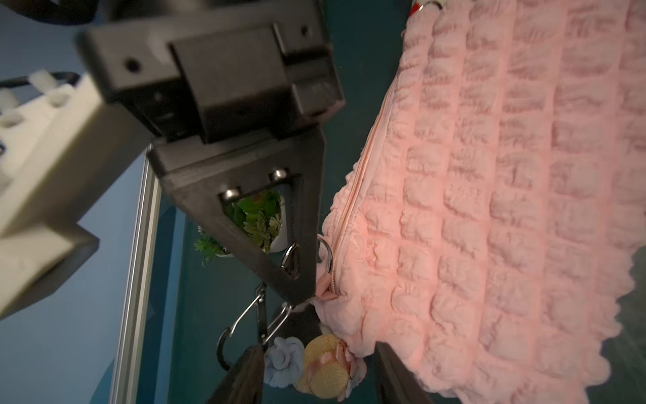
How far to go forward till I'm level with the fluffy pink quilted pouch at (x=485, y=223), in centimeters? About 6.8cm.
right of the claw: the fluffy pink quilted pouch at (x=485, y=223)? Yes.
